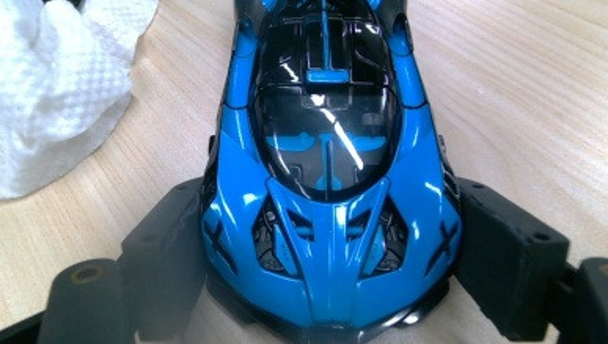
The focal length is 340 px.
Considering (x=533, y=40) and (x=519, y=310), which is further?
(x=533, y=40)

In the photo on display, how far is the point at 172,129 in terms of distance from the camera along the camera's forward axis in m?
0.128

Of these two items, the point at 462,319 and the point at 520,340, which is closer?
the point at 520,340

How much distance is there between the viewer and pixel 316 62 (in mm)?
88

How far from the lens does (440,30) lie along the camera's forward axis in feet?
0.523

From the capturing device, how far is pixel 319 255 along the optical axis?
0.268 feet

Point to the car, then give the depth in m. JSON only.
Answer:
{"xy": [327, 195], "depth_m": 0.083}

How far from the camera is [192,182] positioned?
88mm

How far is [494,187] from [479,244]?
51mm

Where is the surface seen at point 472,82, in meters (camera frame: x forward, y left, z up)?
(0.142, -0.069, 0.037)

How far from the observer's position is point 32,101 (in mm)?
113

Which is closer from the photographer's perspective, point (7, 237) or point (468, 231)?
point (468, 231)

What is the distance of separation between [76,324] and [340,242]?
5.4 centimetres

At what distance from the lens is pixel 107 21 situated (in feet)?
0.519

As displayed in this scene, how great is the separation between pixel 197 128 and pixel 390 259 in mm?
85

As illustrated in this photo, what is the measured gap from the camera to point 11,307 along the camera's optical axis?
93 millimetres

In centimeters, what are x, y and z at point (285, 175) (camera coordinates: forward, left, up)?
(7.9, 0.4, -0.1)

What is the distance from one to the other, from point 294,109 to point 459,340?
75 mm
